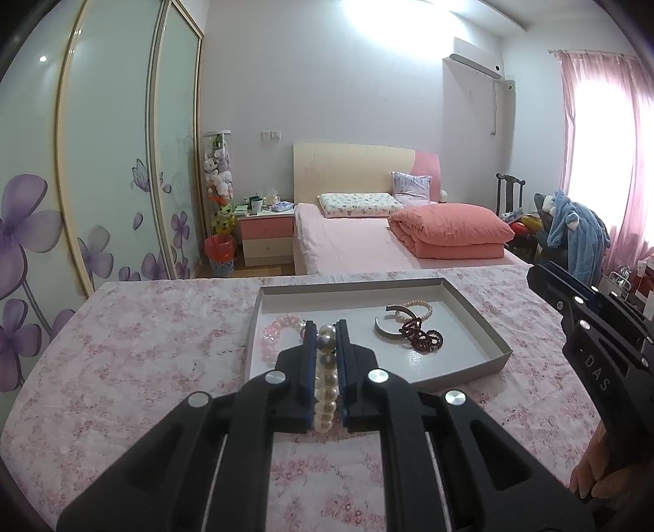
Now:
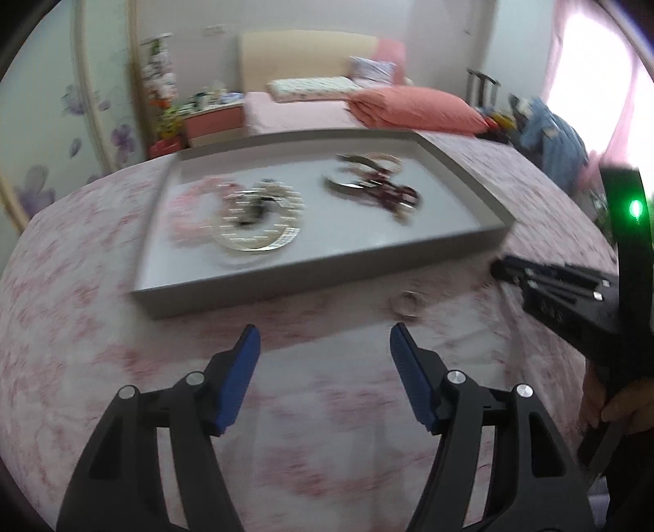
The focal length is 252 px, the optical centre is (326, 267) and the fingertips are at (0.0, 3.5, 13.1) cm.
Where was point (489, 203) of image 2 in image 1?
[494, 338]
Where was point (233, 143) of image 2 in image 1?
[305, 286]
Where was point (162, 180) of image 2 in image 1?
[254, 311]
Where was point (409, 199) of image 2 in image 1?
[434, 342]
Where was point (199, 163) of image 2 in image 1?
[278, 299]
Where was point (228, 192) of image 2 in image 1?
[302, 329]
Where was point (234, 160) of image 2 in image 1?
[306, 301]
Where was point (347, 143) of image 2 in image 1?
[390, 292]
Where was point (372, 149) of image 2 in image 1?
[408, 297]
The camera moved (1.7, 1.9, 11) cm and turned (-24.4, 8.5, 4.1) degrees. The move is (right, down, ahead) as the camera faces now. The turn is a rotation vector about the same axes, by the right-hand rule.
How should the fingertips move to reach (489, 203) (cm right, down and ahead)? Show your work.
In image 1: (494, 338)
Lens distortion: too large to triangulate
Depth by eye ≈ 22.0 cm
Right of the camera ≈ 17.3 cm
Down from the camera ≈ -6.8 cm
Offset = (right, down, depth) − fingertips = (17.3, -6.8, 22.0) − (0.0, 3.5, 13.1) = (17.3, -10.3, 8.9) cm
Between the fingers? no
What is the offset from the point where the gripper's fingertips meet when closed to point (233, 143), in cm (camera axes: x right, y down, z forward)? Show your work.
In image 1: (305, 286)
Lens distortion: too large to triangulate
Depth by eye ≈ 26.1 cm
Right of the camera ≈ -11.1 cm
Down from the camera ≈ -14.9 cm
Offset = (right, down, depth) − fingertips = (-11.1, -14.9, 26.1) − (0.0, 3.5, 13.1) = (-11.1, -18.4, 13.0) cm
Between the fingers? no
